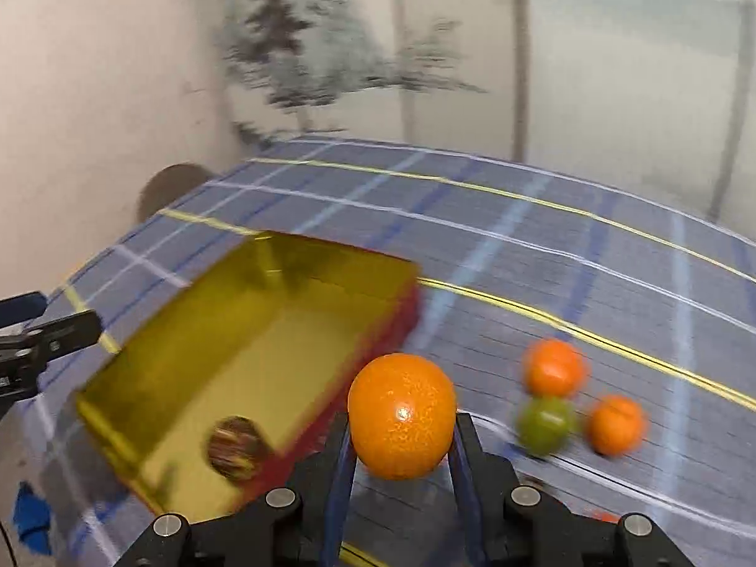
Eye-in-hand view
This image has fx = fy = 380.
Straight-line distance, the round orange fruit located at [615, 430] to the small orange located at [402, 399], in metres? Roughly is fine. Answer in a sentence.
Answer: They're about 0.16 m apart.
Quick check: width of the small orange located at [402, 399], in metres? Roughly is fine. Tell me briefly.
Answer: roughly 0.03 m
